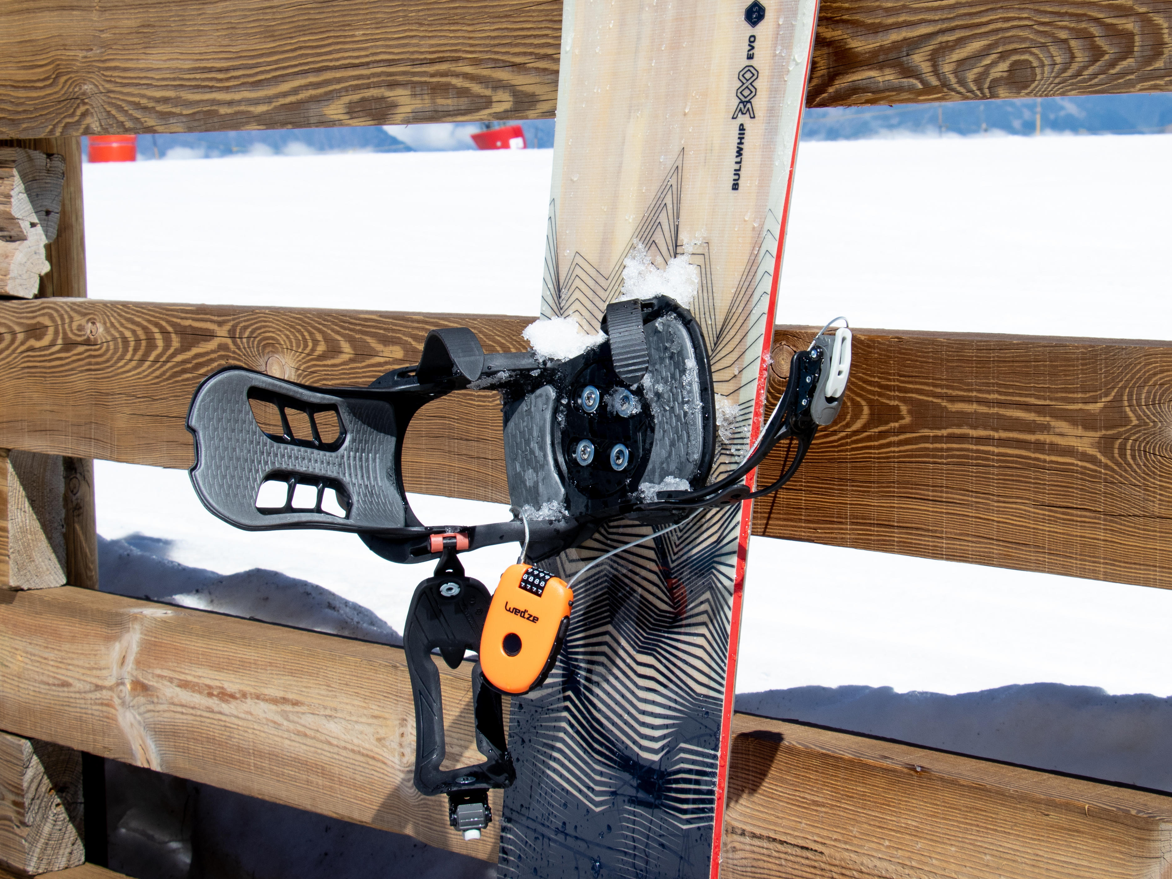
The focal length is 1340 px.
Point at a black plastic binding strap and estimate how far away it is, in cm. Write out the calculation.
Pixel: (451, 640)
Edges: (447, 542), (470, 835)
Apparent span = sqrt((470 - 447)^2 + (835 - 542)^2) = 294 px
Actual span: about 20.3 cm
Depth = focal length * actual span / apparent span = 1340 * 20.3 / 294 = 92.5 cm
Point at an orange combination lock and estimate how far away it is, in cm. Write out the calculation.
Pixel: (522, 629)
Edges: (504, 690), (539, 569)
Apparent span = sqrt((539 - 504)^2 + (690 - 569)^2) = 126 px
Actual span: about 8.2 cm
Depth = focal length * actual span / apparent span = 1340 * 8.2 / 126 = 87.2 cm
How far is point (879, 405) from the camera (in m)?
1.08
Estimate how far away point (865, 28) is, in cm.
108.3
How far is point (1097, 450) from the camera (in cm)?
101.3
